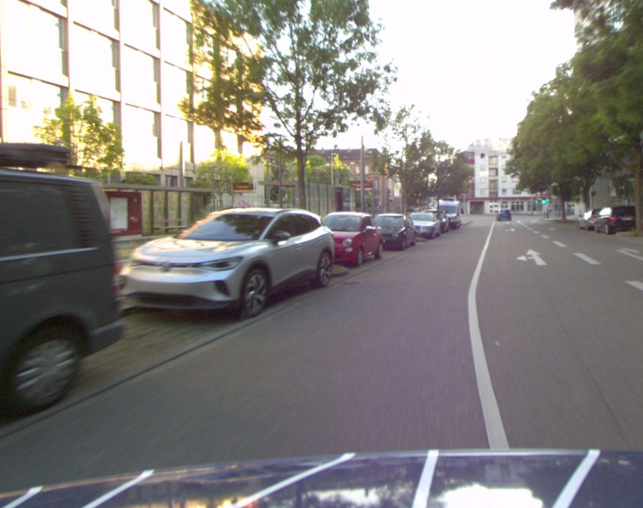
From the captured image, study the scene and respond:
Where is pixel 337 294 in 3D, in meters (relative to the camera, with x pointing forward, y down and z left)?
(10.11, 0.81, -0.46)

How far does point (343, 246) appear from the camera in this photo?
1300 centimetres

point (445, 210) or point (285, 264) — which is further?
point (445, 210)

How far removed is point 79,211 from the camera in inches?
190

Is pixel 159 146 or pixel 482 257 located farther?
pixel 159 146

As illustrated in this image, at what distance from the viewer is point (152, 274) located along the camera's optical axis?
7.23m

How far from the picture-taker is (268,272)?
794cm

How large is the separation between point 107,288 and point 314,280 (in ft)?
16.1

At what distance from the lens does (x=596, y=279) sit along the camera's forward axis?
9292mm

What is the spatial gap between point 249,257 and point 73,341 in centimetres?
309

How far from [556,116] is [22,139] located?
31435 mm

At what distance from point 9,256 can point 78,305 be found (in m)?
0.71

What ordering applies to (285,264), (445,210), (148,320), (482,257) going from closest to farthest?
(148,320), (285,264), (482,257), (445,210)

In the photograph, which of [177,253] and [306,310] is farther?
[306,310]

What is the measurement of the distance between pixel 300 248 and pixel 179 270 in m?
2.04

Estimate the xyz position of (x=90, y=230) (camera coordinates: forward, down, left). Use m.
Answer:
(4.91, -0.24, 1.97)

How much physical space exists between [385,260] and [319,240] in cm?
652

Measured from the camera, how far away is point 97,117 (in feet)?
88.3

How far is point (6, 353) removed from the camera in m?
4.22

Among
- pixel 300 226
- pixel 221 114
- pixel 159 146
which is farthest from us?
pixel 159 146

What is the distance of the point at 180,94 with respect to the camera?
11.5 metres

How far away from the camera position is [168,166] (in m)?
45.1

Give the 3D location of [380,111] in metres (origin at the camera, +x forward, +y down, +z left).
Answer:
(12.55, -3.84, -1.68)
